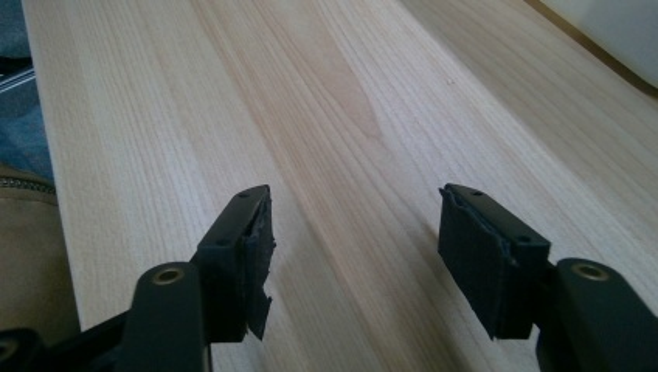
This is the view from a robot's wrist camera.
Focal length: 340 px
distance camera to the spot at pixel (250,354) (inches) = 4.0
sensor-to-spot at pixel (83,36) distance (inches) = 6.7
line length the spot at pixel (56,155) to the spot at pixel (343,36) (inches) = 5.3
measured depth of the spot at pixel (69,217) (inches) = 5.1
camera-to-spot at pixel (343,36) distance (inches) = 5.9
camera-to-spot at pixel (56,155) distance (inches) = 5.6
